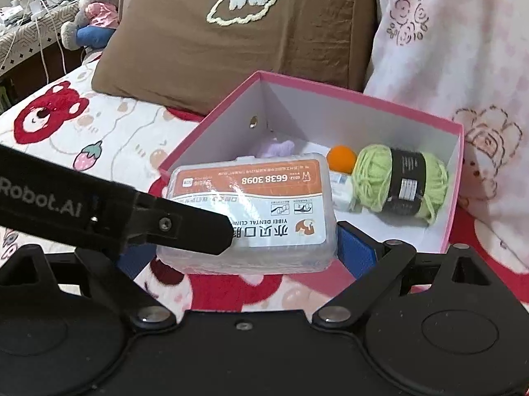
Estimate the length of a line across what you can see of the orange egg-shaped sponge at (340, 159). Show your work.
True span ~ 3.5 cm
Edges: (338, 172), (344, 145)
Span in the image = sqrt((344 - 338)**2 + (172 - 145)**2) = 28 px
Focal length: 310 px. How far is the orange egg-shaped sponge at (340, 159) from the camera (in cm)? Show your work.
Depth = focal length * true span / span in the image = 310 * 3.5 / 28 = 38.8 cm
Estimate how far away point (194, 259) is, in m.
0.118
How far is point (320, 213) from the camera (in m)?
0.115
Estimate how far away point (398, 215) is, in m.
0.334
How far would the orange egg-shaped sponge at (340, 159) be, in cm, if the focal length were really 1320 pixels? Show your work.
Depth = focal length * true span / span in the image = 1320 * 3.5 / 28 = 165.0 cm
